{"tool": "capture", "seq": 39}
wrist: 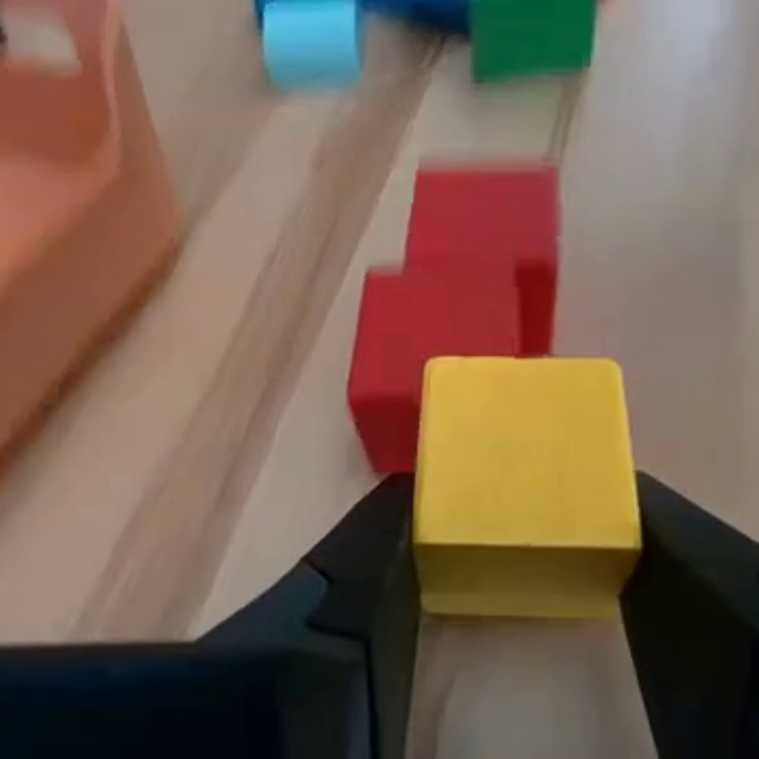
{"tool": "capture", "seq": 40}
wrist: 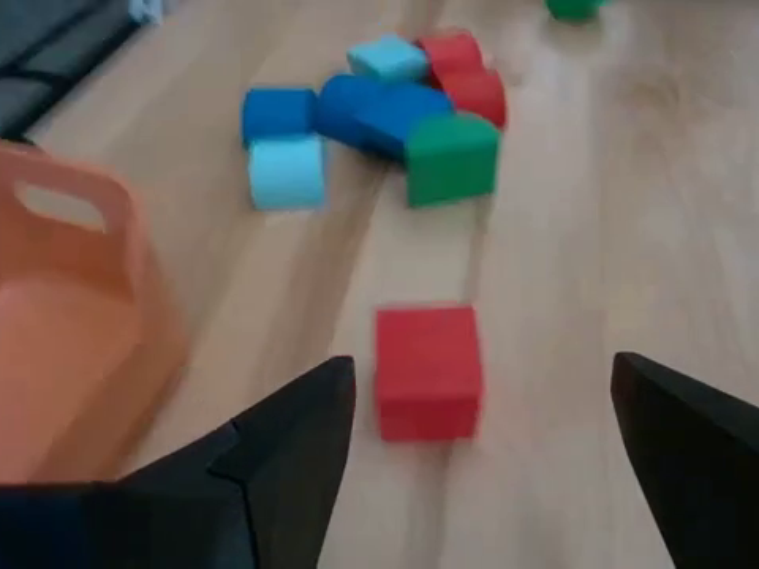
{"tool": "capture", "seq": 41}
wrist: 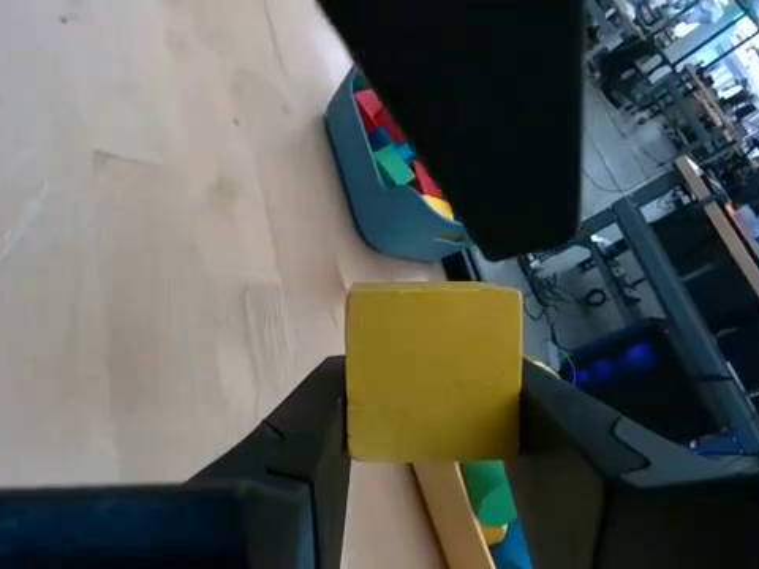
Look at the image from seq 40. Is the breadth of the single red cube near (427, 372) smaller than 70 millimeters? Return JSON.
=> {"estimate": true}
